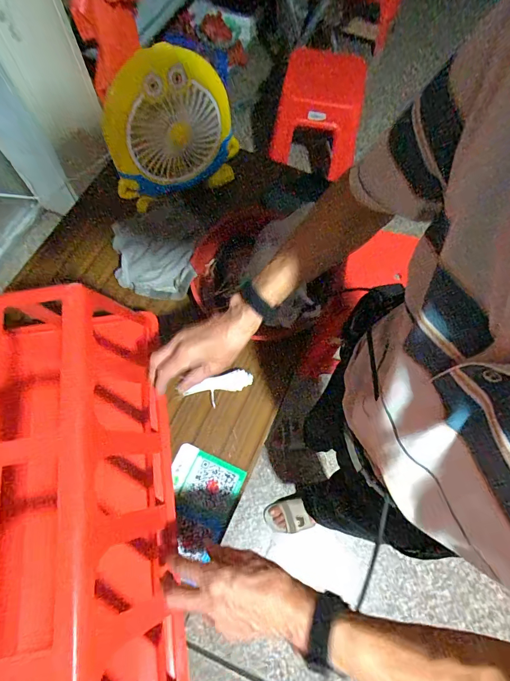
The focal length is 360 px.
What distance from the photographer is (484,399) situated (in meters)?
0.232

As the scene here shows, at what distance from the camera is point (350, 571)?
1.173 m

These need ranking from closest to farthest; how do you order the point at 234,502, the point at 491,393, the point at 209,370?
the point at 491,393
the point at 209,370
the point at 234,502

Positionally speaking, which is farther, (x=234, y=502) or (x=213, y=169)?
(x=213, y=169)

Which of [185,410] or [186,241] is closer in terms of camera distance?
[185,410]

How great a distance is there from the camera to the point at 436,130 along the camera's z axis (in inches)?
11.58

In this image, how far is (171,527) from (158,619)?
0.543 feet

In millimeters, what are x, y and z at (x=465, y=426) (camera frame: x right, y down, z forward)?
(147, 60, 254)

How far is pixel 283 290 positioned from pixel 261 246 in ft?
0.953

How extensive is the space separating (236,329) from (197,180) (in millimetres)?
479

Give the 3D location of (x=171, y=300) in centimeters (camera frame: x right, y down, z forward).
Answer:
(-16.8, -8.0, 72.4)

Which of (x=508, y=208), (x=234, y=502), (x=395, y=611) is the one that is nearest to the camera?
(x=508, y=208)

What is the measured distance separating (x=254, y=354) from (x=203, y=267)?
8.47 inches

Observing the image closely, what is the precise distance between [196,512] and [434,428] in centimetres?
43.8

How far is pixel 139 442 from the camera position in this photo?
60.9cm

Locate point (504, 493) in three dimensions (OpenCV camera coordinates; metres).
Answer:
(0.162, 0.099, 0.235)

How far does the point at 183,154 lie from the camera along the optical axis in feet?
2.386

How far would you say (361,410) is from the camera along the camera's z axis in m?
0.405

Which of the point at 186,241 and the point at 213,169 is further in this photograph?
the point at 213,169

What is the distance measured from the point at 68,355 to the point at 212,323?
306 millimetres

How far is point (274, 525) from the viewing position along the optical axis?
1.213 m

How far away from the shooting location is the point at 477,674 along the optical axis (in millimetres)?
282

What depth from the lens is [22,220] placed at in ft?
5.242
